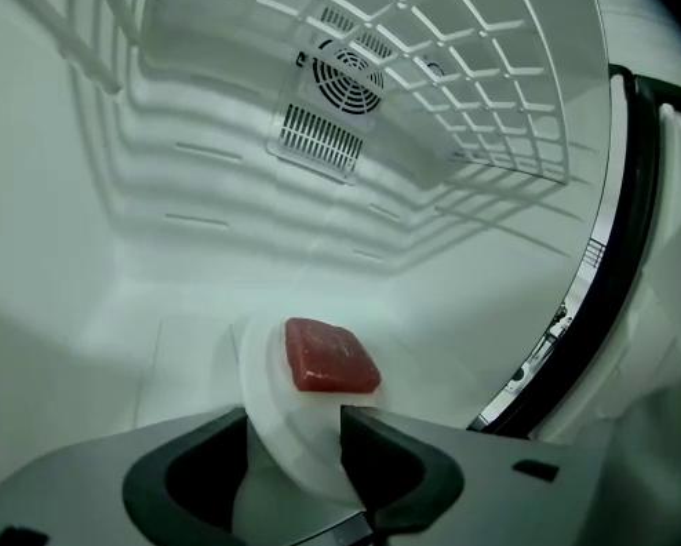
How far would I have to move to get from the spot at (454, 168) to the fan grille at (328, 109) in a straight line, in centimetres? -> Somewhere around 18.4 centimetres.
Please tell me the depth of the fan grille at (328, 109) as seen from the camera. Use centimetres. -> I'd say 18.1 centimetres.
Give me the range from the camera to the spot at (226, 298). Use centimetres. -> Looks like 17.8 centimetres.
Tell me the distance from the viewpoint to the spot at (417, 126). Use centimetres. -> I'd estimate 23.5 centimetres.
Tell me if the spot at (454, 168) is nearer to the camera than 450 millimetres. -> yes
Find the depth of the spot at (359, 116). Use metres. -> I'd say 0.199 metres.
